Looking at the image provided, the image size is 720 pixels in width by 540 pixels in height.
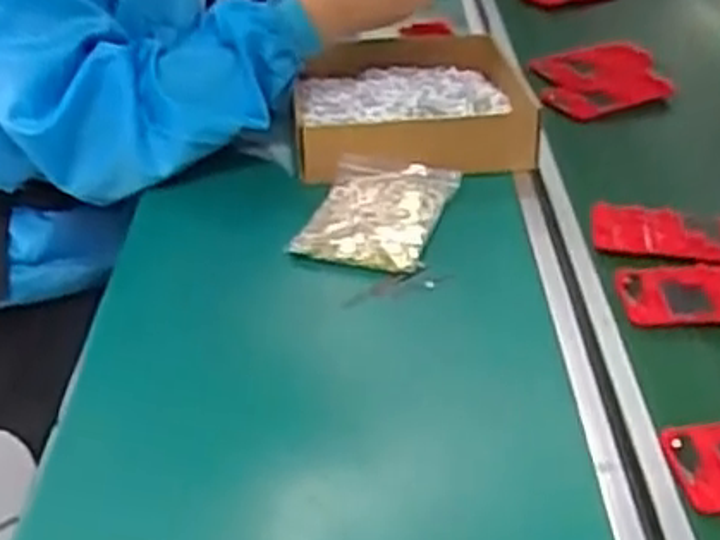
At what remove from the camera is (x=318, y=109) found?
0.93m

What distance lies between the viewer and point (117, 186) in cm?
84.9

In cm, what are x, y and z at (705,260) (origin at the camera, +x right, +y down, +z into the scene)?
(25.2, -0.7, 73.1)

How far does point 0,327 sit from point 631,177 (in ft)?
2.11

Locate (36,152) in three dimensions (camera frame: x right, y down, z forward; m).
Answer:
(-0.262, -0.096, 0.829)

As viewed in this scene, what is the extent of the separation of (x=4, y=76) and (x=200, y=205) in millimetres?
175

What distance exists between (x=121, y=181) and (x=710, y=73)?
0.57m

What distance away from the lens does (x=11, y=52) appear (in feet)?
2.55

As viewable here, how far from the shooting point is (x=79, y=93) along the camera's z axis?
2.731 ft

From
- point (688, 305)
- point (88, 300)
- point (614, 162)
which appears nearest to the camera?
point (688, 305)

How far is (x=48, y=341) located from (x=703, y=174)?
0.69 m

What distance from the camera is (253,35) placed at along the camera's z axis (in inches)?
31.89

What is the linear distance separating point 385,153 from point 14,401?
1.425 ft

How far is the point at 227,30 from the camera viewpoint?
82.3cm

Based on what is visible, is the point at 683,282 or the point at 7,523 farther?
the point at 7,523

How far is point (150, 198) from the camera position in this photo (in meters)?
0.81

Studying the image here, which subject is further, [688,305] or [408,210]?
[408,210]

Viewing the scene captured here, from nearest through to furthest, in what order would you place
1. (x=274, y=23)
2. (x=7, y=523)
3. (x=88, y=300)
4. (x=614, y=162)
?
(x=274, y=23)
(x=88, y=300)
(x=614, y=162)
(x=7, y=523)

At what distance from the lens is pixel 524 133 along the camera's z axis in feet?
2.75

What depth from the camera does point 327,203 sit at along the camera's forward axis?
2.597ft

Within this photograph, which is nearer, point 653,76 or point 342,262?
point 342,262

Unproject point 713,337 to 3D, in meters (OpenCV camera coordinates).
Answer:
(0.234, 0.045, 0.663)

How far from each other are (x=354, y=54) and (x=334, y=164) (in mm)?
222
